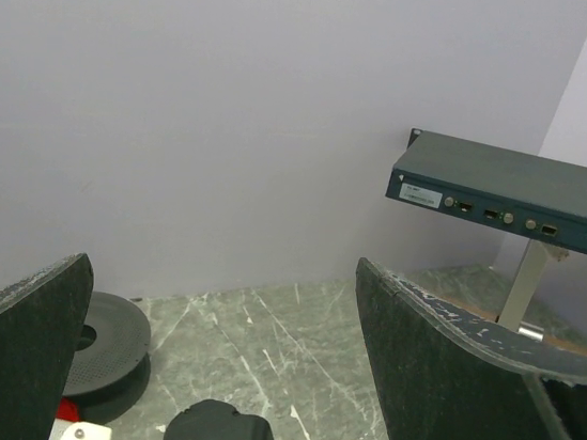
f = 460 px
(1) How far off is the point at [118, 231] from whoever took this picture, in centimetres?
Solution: Its depth is about 72.5 centimetres.
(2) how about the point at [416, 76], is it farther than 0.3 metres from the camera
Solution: yes
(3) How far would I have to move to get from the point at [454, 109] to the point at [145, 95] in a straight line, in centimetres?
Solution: Roughly 55.6 centimetres.
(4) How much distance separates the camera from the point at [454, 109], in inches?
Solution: 34.5 inches, roughly.
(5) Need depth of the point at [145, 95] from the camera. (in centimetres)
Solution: Close to 65.2 centimetres.
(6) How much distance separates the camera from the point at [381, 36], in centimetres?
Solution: About 75.5 centimetres from the camera.
